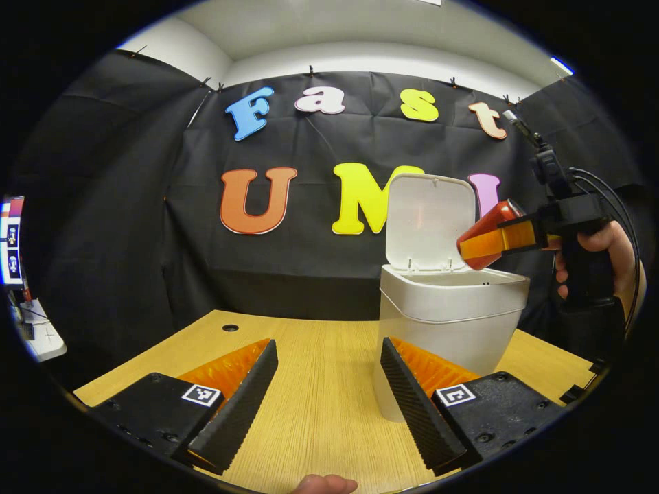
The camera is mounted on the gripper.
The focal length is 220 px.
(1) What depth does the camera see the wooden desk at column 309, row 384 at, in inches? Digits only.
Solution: 13.7
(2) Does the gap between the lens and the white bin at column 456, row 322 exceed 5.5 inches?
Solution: yes
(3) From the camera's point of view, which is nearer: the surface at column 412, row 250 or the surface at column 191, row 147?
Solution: surface at column 412, row 250
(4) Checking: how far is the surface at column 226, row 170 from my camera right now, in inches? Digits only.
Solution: 30.3
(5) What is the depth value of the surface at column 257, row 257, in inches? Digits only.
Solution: 29.2
